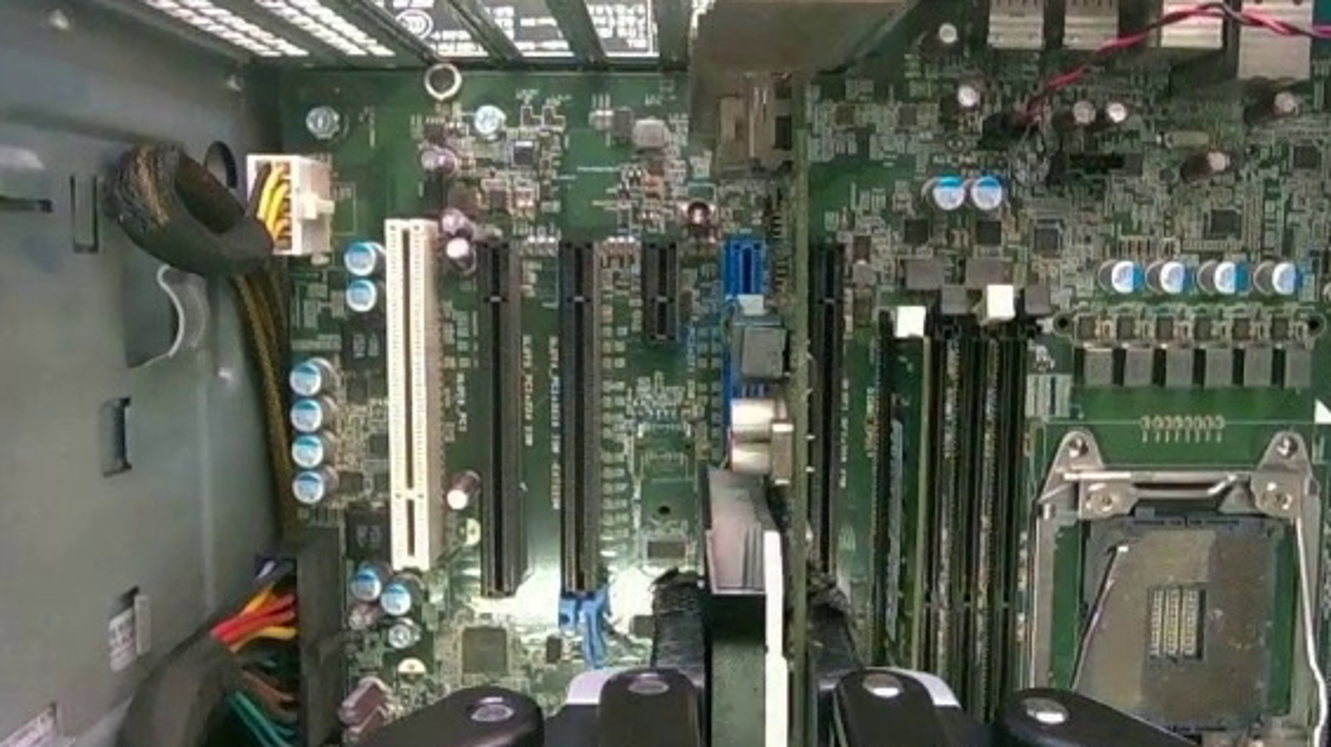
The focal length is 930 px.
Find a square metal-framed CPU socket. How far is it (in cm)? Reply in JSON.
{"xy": [1181, 609], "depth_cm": 24.3}
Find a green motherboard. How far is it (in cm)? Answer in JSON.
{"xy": [625, 453], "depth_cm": 23.9}
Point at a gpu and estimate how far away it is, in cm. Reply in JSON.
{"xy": [745, 689], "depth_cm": 13.0}
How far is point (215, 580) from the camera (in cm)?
21.3
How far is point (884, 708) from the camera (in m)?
0.10
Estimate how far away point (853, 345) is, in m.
0.24
